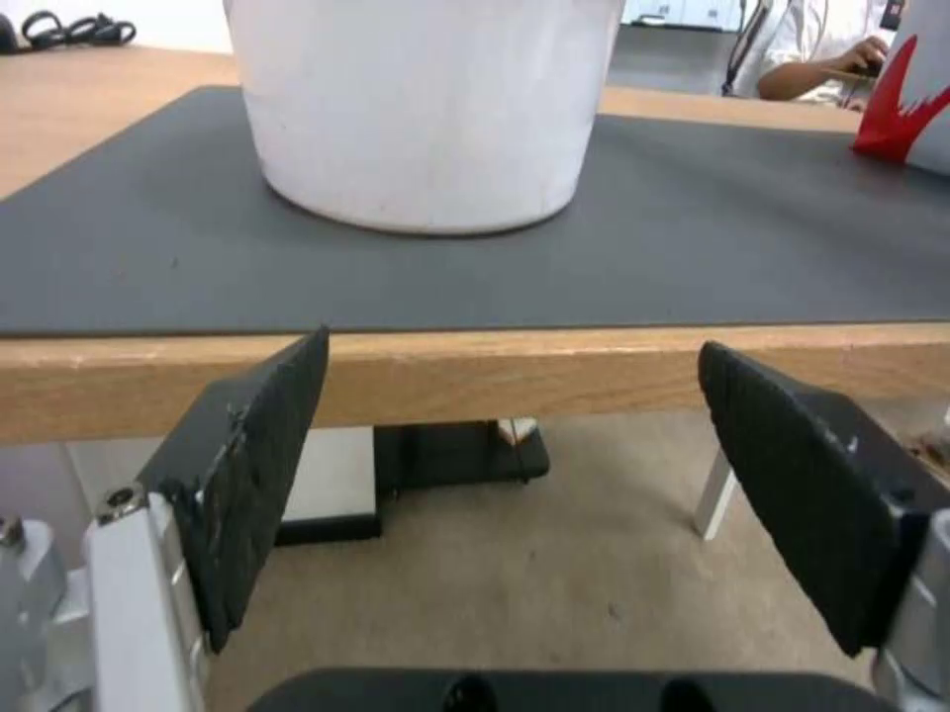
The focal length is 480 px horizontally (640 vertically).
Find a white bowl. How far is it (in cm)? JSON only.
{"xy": [411, 115], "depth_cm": 21.4}
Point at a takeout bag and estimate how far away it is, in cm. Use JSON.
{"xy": [905, 125], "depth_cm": 48.2}
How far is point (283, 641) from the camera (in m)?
0.97
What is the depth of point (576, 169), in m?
0.28
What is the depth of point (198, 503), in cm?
7.7
